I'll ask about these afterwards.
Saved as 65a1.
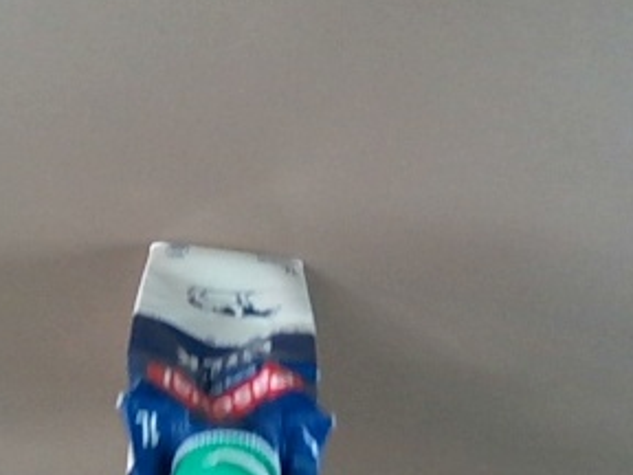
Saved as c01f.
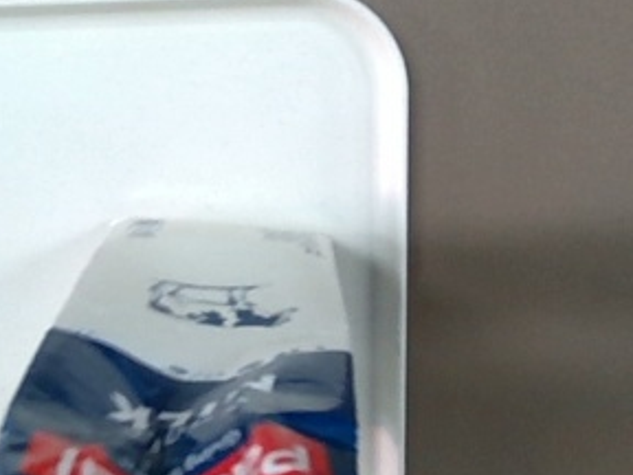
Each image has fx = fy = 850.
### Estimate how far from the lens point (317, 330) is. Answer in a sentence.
From where the picture was taken, point (317, 330) is about 0.180 meters away.

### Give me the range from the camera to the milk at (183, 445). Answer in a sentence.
The range from the camera to the milk at (183, 445) is 0.128 meters.

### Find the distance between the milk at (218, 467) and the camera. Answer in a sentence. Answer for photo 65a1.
The camera sees the milk at (218, 467) at a depth of 0.229 meters.

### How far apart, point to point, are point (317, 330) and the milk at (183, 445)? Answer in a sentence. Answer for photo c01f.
The distance of point (317, 330) from the milk at (183, 445) is about 0.058 meters.

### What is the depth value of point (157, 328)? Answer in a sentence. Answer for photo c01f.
In camera coordinates, point (157, 328) has a depth of 0.174 meters.

